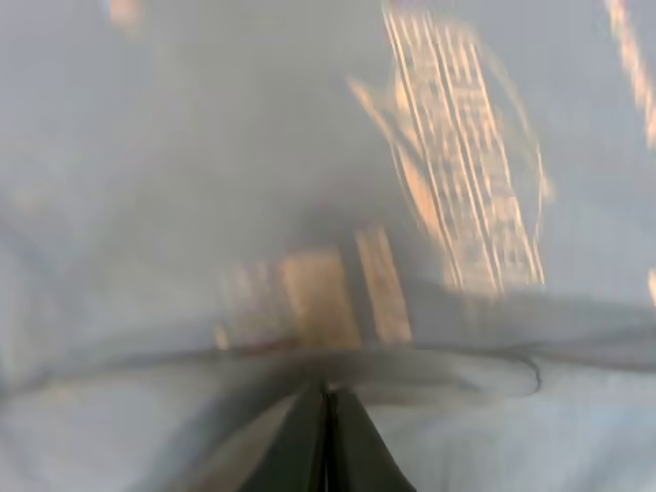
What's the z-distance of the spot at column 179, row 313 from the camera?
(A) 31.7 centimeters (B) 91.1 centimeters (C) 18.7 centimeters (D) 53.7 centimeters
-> (C) 18.7 centimeters
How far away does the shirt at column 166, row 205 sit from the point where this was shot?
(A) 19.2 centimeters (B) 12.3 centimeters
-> (A) 19.2 centimeters
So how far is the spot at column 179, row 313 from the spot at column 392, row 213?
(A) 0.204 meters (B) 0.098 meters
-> (B) 0.098 meters
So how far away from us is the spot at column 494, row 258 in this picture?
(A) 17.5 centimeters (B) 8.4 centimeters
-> (A) 17.5 centimeters
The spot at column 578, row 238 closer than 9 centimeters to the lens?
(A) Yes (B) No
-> (B) No
